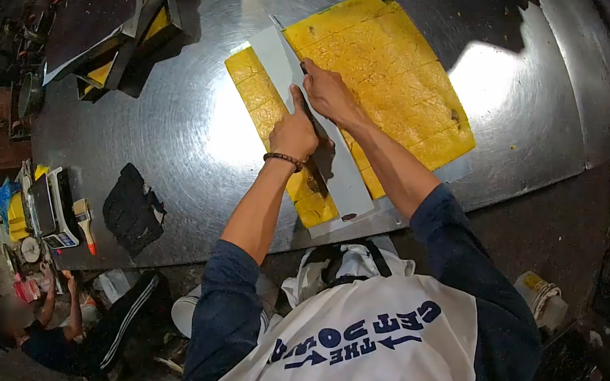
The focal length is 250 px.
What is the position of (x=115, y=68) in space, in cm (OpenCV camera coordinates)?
(-47.4, -32.4, 43.6)

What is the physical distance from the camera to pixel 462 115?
0.441 m

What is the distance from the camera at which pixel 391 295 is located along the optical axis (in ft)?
0.993

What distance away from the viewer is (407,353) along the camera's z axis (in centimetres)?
18.2

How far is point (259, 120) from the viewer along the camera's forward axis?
1.629 feet

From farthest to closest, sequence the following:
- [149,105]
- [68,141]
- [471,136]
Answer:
[68,141] > [149,105] > [471,136]

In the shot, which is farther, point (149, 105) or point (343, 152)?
point (149, 105)

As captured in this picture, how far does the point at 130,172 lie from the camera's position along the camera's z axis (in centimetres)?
57.9

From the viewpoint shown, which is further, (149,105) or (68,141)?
(68,141)

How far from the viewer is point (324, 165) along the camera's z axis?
1.559ft

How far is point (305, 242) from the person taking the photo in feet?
1.825

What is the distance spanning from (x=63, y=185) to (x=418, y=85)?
1184mm

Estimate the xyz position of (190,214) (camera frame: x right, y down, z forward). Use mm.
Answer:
(-291, 61, 579)

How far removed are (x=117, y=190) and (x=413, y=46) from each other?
2.875 ft

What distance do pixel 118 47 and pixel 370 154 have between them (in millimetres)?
636

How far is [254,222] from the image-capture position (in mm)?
333

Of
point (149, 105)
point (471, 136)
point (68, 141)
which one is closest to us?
point (471, 136)

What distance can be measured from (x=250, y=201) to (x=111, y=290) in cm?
169.3

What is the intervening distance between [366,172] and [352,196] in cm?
6.3

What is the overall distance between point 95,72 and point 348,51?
0.672 m

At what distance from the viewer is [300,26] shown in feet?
1.505

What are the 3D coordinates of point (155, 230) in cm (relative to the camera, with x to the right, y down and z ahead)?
(-41.4, 10.9, 59.0)
